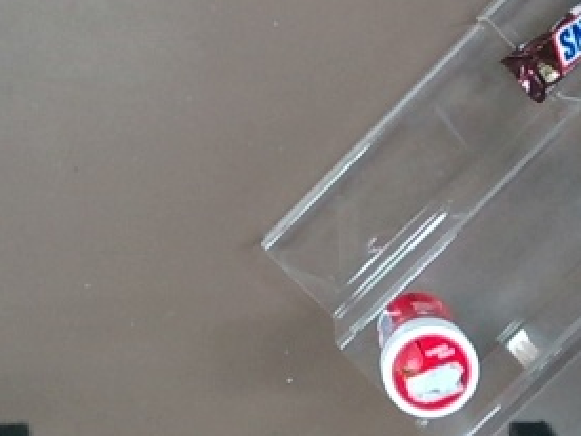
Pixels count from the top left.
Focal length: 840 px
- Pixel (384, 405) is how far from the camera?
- 65.1 centimetres
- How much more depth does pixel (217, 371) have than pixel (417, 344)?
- 22.7 centimetres
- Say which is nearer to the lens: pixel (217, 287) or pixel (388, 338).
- pixel (388, 338)
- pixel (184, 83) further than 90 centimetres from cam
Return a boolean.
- false
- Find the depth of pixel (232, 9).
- 60.6 centimetres
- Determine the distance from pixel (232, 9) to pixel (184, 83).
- 6.5 centimetres
